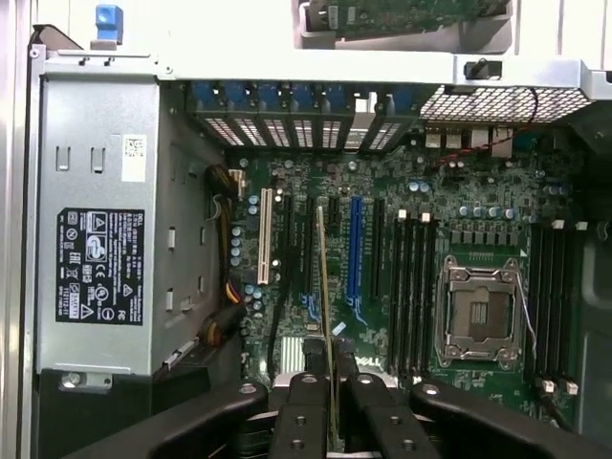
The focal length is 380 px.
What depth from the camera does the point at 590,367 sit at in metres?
0.328

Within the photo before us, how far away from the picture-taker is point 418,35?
14.00 inches

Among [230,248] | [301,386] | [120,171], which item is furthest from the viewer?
[230,248]

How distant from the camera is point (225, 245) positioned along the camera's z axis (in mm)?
344

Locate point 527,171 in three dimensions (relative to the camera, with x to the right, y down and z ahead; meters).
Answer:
(0.204, -0.057, 0.342)

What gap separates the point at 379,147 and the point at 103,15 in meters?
0.218

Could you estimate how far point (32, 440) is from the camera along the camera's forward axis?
0.212 m

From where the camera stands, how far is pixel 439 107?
0.911 ft

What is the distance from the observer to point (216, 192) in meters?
0.304

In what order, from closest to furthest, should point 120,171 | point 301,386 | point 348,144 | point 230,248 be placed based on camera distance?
point 301,386
point 120,171
point 348,144
point 230,248

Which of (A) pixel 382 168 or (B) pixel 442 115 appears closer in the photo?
(B) pixel 442 115

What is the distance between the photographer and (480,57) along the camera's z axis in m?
0.196

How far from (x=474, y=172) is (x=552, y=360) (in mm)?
185

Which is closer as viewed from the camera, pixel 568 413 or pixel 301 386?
pixel 301 386

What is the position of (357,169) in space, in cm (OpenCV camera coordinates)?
(4.8, -6.0, 34.8)

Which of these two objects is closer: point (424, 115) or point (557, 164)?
point (424, 115)

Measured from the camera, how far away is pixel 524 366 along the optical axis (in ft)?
1.123

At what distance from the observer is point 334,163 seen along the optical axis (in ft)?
1.146

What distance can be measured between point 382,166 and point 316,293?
132 mm

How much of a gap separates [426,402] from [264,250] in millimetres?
253

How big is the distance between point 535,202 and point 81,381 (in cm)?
37.9

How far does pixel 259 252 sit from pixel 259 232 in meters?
0.018

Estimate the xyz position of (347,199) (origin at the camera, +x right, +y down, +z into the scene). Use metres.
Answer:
(0.039, -0.032, 0.349)
